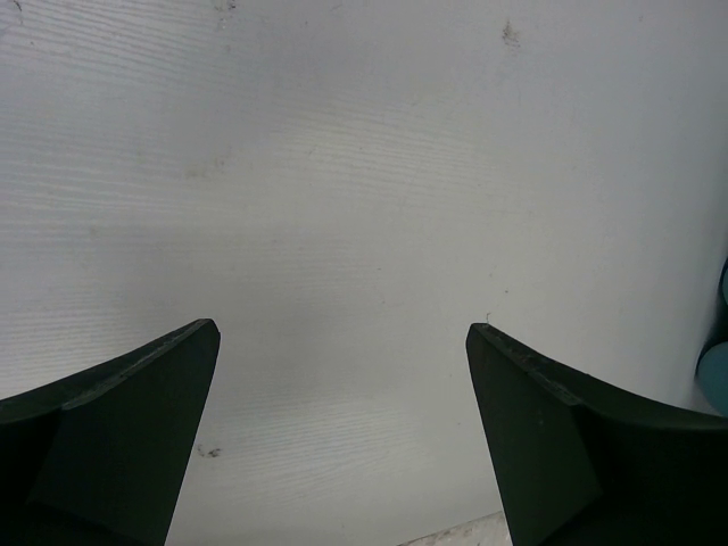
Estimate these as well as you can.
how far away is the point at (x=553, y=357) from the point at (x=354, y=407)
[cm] 21.4 centimeters
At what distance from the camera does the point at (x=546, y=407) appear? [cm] 9.0 centimeters
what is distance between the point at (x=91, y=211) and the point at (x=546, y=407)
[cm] 23.5 centimeters
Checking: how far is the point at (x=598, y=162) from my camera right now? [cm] 38.4 centimeters
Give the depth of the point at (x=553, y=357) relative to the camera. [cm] 43.1 centimeters
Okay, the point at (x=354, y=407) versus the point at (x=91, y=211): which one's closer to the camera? the point at (x=91, y=211)
